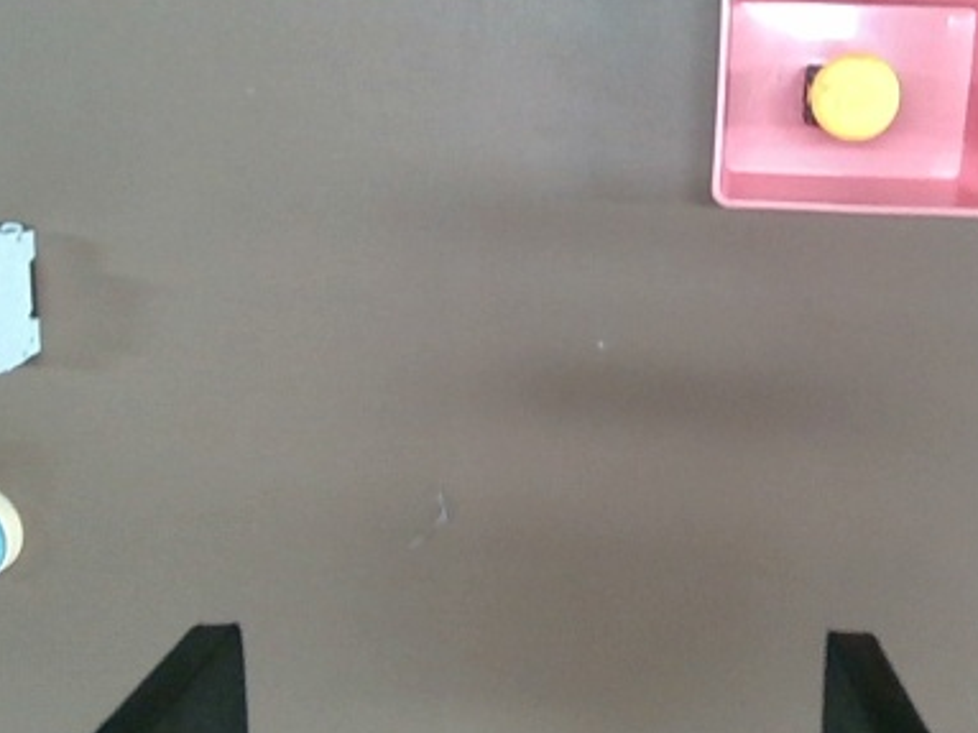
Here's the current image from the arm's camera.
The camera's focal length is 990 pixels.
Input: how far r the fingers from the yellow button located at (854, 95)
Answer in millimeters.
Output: 339 millimeters.
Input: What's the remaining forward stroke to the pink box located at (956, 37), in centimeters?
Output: 36.7 centimeters.
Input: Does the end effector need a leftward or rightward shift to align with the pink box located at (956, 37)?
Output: Right.
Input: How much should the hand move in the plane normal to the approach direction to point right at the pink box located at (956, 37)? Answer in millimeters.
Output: Right: 195 millimeters, then up: 154 millimeters.
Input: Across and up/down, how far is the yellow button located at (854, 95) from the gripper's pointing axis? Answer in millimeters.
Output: Right: 123 millimeters, then up: 117 millimeters.
